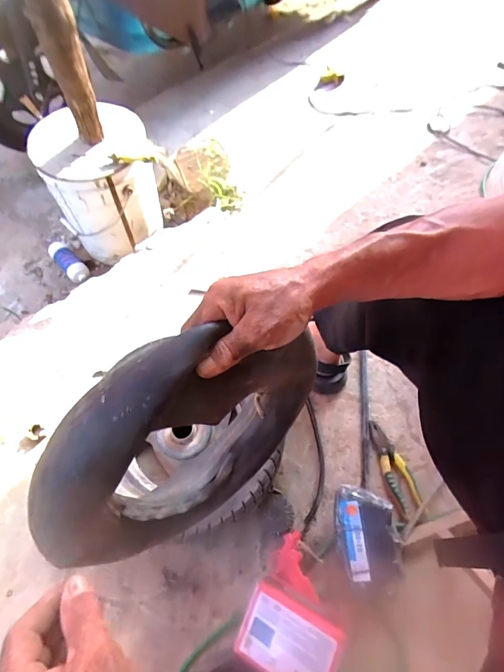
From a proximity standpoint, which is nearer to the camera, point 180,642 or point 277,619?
point 277,619

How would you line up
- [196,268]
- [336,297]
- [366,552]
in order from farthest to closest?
[196,268]
[366,552]
[336,297]

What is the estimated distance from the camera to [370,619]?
2.142 ft

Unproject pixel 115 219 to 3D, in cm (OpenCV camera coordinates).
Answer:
(-39.0, -33.3, 109.2)

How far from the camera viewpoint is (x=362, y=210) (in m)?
1.098

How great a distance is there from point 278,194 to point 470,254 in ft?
3.526

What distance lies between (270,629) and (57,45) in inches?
46.69

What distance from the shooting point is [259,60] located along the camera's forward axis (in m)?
1.727

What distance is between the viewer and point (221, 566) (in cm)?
71.8

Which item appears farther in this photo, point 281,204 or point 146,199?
point 281,204

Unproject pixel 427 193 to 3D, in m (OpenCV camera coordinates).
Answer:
(0.521, -0.422, 1.137)

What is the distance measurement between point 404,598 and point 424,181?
1079 mm

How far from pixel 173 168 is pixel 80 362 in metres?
0.765

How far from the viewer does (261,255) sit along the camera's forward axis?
123.8cm

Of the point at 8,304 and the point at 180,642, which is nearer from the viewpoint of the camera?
the point at 180,642

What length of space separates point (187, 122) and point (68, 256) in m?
0.733

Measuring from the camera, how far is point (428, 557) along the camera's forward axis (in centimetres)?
67.2

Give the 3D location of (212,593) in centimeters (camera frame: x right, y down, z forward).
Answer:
(-7.2, 47.2, 70.3)

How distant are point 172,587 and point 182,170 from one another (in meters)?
1.246

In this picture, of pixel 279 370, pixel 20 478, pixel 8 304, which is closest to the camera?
pixel 279 370

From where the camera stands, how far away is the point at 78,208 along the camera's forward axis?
1062 millimetres

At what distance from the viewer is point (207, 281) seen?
1074 mm

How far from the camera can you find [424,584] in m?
0.651
